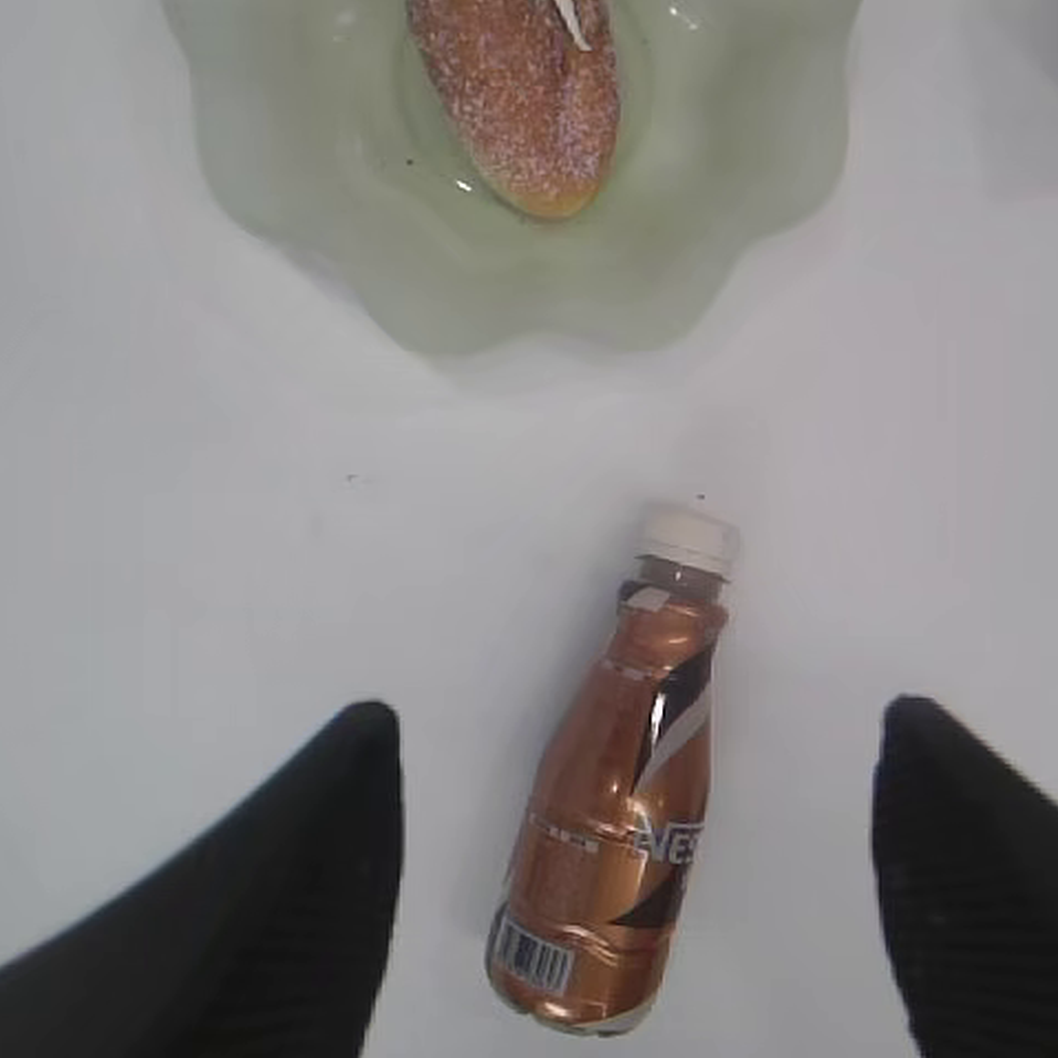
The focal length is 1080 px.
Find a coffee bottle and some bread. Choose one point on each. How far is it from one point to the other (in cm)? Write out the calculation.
Coffee bottle: at (621, 827), depth ≈ 33.4 cm
Bread: at (517, 89), depth ≈ 33.7 cm
Gap across the image ≈ 22.9 cm
Depth gap = 33.7 − 33.4 = 0.3 cm
Distance = √(gap across the image² + depth gap²) = √(22.9² + 0.3²) = 22.9 cm
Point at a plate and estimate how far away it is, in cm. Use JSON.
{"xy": [332, 197], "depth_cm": 36.5}
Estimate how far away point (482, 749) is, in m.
0.39
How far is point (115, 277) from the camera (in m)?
0.38
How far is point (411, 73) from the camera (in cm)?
38.9
